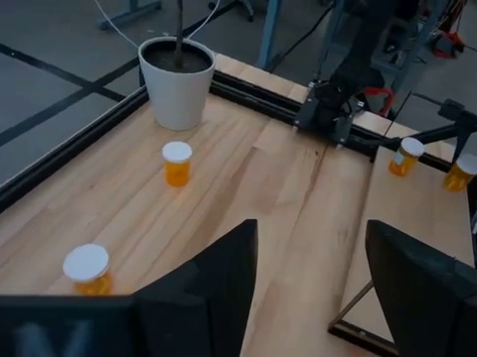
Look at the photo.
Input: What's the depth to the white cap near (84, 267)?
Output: About 36.2 centimetres from the camera.
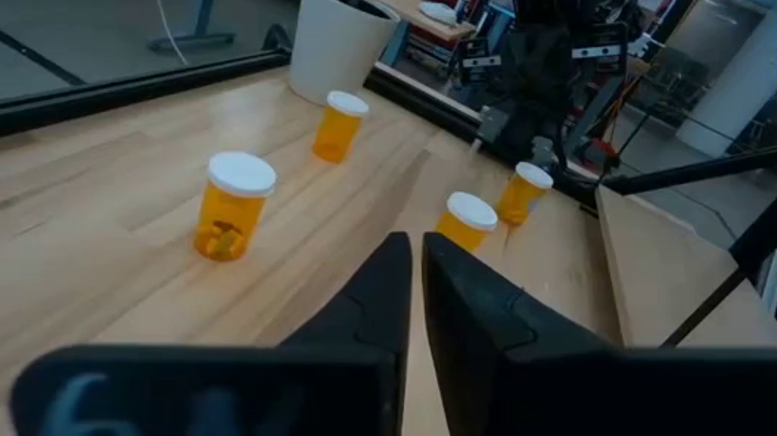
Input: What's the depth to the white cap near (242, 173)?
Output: About 32.1 centimetres from the camera.
